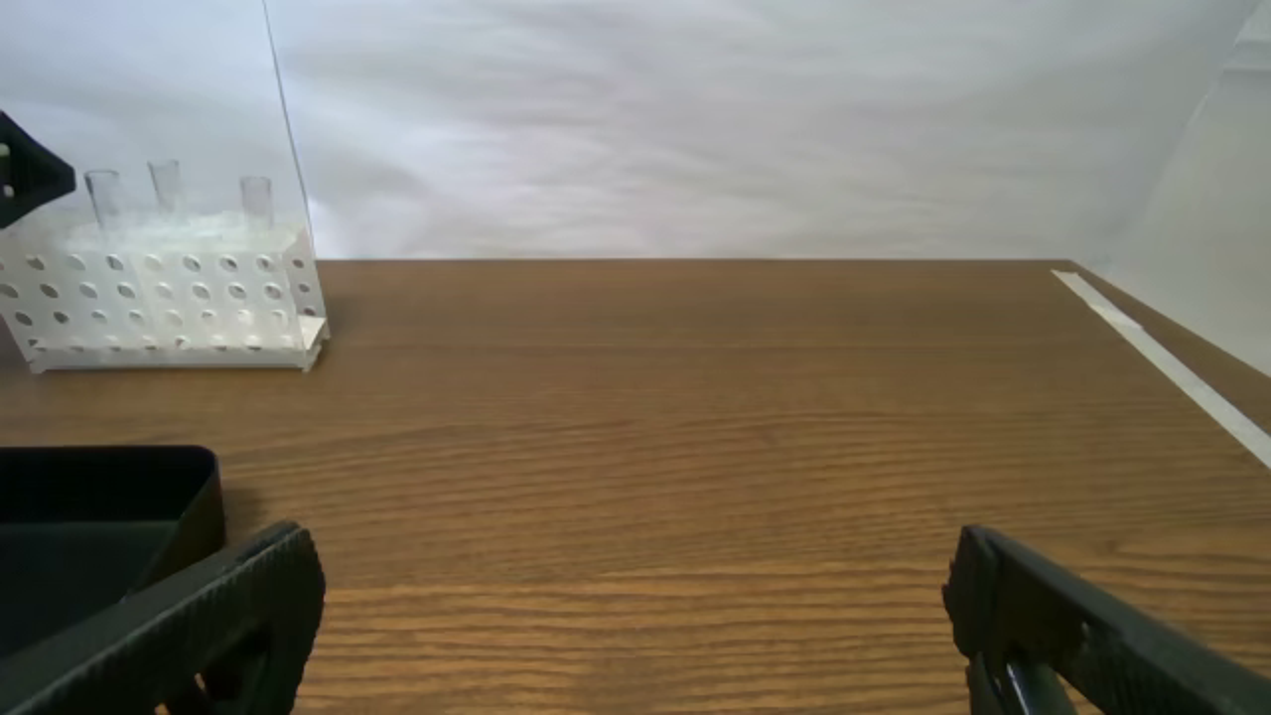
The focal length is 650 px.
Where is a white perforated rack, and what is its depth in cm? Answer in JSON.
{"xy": [191, 290], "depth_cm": 41.0}
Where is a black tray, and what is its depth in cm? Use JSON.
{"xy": [112, 515], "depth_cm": 31.6}
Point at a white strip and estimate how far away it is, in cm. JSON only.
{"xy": [1087, 294], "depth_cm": 63.0}
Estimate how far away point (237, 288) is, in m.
0.41
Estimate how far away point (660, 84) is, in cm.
55.5
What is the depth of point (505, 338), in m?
0.50
